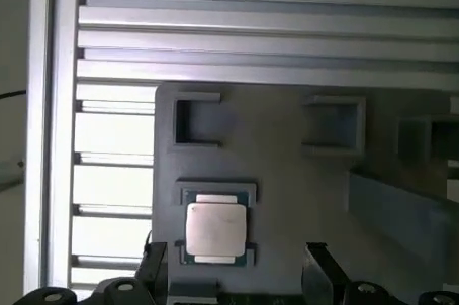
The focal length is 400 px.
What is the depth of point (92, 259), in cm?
30.7
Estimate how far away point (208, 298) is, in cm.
27.6
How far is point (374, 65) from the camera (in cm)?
29.7
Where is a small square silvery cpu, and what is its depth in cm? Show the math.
Location: (216, 225)
Edges: (214, 263), (217, 202)
Size in pixels = √((217 - 214)² + (263 - 202)²) = 61 px
Actual size ≈ 4.4 cm
Depth = focal length · actual size / size in pixels = 400 · 4.4 / 61 = 28.9 cm
